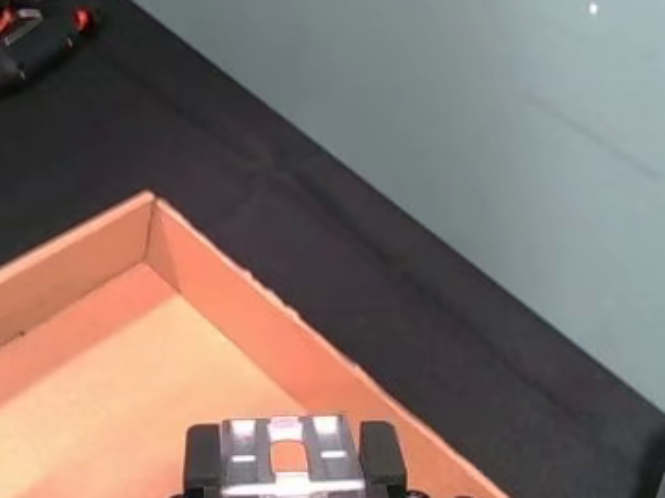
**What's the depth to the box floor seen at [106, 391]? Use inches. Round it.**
11 inches.

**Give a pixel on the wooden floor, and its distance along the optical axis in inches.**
No wooden floor in this image.

